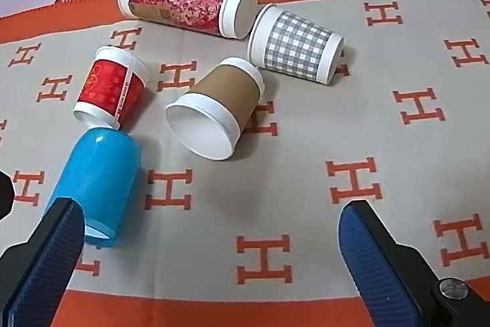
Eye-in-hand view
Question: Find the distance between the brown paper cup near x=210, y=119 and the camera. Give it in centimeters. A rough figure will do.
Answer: 36 centimeters from the camera.

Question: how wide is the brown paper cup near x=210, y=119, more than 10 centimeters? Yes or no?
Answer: No

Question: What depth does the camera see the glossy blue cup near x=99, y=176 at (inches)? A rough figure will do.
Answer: Close to 14 inches.

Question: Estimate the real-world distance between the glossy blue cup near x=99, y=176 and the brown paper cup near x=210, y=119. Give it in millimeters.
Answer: roughly 113 millimeters

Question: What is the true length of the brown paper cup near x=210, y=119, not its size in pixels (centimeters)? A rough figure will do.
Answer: Roughly 10 centimeters.

